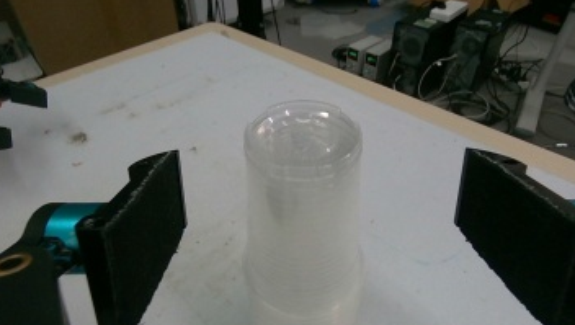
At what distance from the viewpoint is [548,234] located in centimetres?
7.2

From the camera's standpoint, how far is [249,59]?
0.612 m

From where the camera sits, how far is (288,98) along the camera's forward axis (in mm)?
513

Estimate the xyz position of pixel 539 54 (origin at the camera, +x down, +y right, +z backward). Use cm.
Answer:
(-61.9, 144.7, -202.6)

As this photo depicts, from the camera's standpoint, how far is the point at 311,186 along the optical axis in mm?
136

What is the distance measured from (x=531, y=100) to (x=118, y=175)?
1777 mm

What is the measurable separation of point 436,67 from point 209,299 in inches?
64.35

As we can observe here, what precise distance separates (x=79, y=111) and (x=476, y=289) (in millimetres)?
521

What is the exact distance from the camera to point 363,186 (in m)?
0.377

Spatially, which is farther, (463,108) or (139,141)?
(463,108)

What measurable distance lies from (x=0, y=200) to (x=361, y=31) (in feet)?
7.639

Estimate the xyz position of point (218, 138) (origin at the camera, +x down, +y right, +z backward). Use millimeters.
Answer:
(-31, -87, -447)

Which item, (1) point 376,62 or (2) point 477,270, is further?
(1) point 376,62

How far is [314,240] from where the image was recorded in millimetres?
157

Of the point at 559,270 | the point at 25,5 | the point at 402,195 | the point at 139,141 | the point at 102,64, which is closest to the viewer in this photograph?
the point at 559,270

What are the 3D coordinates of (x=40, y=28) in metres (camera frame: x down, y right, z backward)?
(-0.598, -1.104, -1.540)

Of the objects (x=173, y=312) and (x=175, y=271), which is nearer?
(x=173, y=312)

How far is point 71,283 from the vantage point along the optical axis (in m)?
0.297

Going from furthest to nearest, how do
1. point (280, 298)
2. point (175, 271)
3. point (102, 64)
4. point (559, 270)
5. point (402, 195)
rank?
point (102, 64) > point (402, 195) > point (175, 271) > point (280, 298) > point (559, 270)

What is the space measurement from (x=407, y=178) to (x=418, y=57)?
4.369 feet

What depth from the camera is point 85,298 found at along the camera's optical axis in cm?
28.7

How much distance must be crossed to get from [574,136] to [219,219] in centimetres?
167.7

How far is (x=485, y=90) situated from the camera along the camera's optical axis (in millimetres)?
1738
